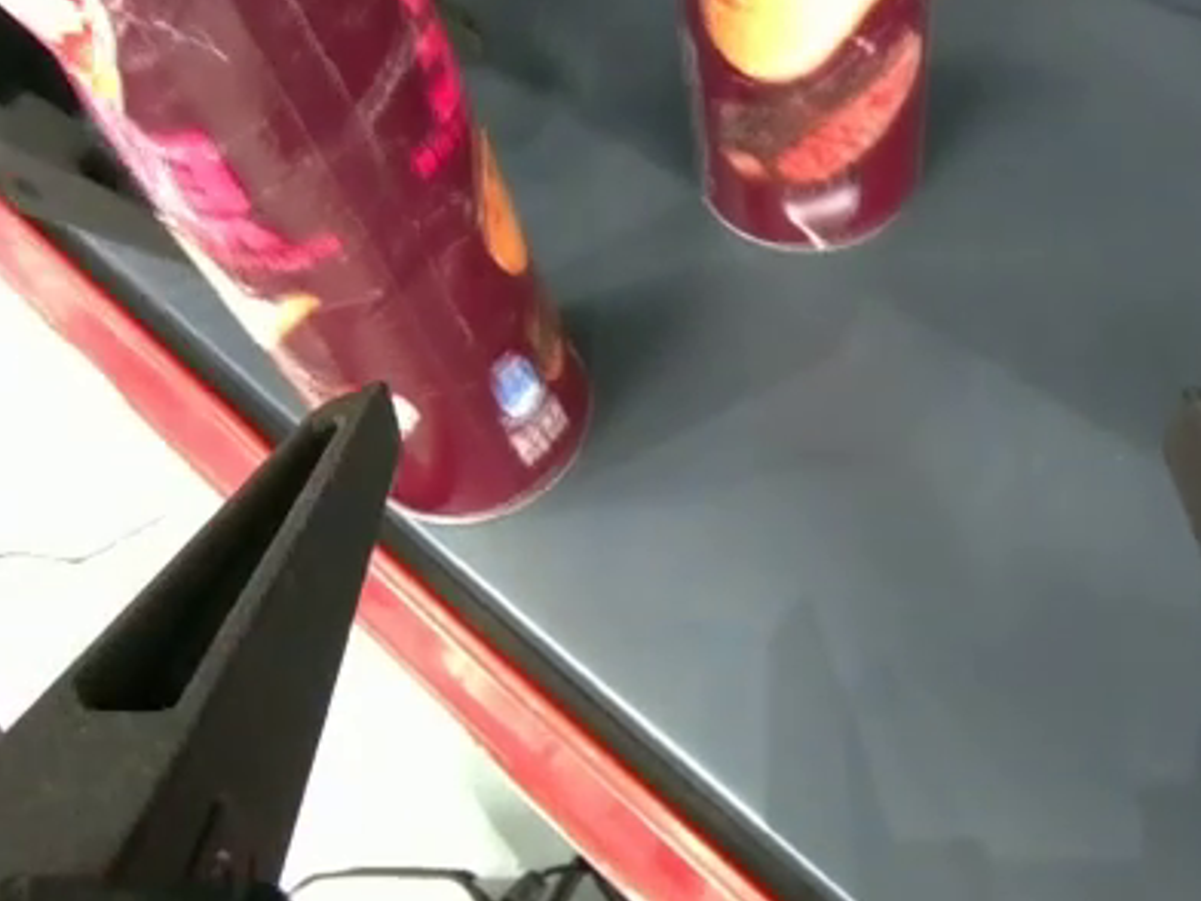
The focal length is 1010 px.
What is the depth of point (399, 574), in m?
0.257
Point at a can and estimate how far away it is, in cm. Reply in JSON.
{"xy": [280, 105], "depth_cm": 14.1}
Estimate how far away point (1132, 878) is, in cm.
20.3
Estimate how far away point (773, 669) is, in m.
0.232
